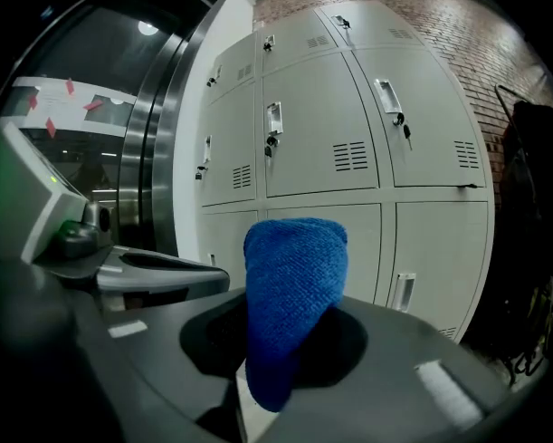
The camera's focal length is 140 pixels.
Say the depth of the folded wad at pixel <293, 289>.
6.2 cm
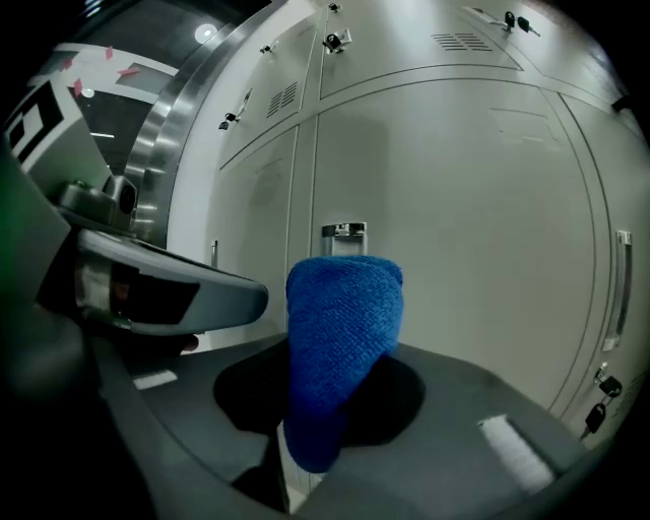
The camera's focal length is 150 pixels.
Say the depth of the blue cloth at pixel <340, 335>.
6.1 cm
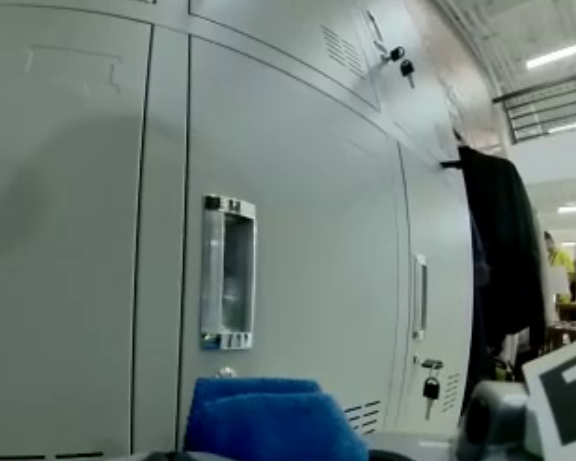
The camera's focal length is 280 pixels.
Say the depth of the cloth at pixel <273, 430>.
9.3 cm
